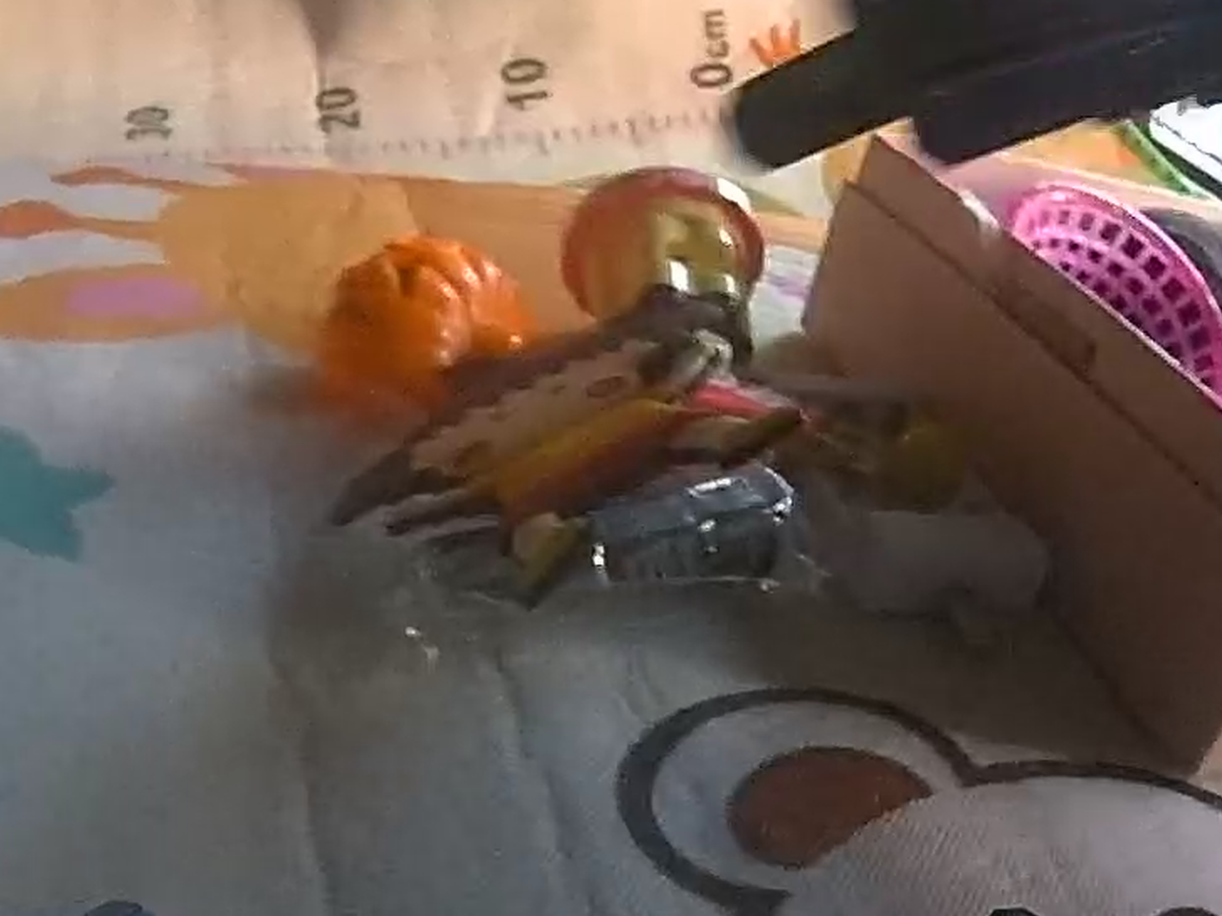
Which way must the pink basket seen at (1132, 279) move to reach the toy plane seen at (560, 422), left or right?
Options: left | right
left
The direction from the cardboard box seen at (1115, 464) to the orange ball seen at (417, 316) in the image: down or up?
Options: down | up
up
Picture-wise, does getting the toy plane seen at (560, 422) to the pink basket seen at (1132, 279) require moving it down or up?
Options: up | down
up
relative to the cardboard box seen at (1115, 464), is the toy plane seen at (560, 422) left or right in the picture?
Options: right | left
left
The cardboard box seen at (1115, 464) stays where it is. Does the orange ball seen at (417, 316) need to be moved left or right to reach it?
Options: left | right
right
